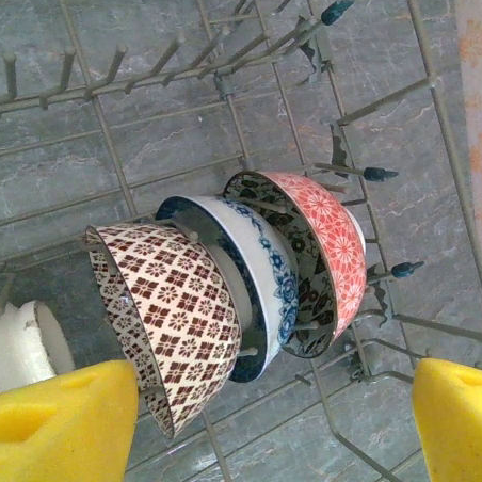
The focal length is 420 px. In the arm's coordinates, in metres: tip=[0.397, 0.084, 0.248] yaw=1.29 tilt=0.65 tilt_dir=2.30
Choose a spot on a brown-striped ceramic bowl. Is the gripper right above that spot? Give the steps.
Brown-striped ceramic bowl: at (166, 298)
Going straight down, the gripper lands at: (192, 320)
Offset right in the image ≈ -0.011 m
Offset up in the image ≈ 0.010 m
Image right, in the arm's axes = (cos(yaw), sin(yaw)) = (cos(1.29), sin(1.29)) = (0.277, 0.961)
Image up, in the arm's axes = (-sin(yaw), cos(yaw)) = (-0.961, 0.277)
Move = offset right * image right + offset up * image up = -0.011 * (0.277, 0.961) + 0.010 * (-0.961, 0.277) = (-0.013, -0.008) m
Goal = tip + move = (0.397, 0.084) + (-0.013, -0.008) = (0.384, 0.076) m
Distance to move = sqrt((-0.013)^2 + (-0.008)^2) = 0.015 m
Lined up (within 0.02 m)? 0.015 < 0.02, so yes
